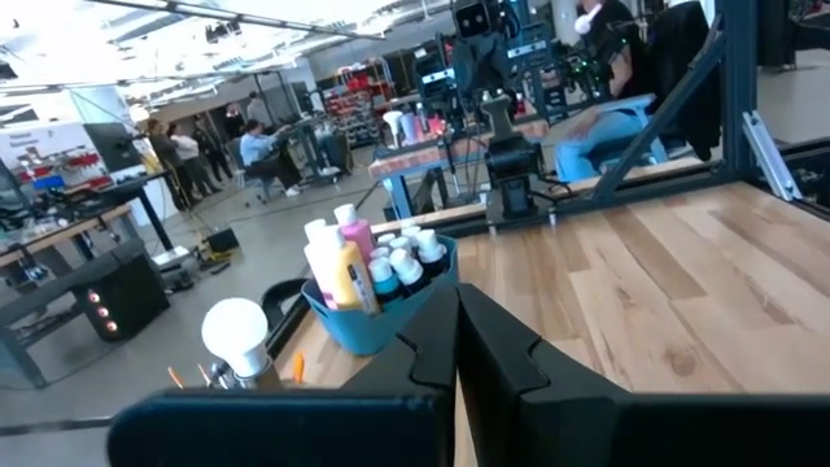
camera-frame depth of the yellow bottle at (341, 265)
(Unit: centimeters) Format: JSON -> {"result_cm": 49.1}
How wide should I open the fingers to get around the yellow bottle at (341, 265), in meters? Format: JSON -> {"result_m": 0.052}
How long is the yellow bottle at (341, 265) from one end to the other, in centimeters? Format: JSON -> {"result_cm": 10.5}
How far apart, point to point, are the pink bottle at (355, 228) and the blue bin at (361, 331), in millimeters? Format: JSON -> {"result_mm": 136}
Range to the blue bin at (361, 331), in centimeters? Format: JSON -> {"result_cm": 50.2}
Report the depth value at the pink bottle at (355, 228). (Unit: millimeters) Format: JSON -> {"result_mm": 558}
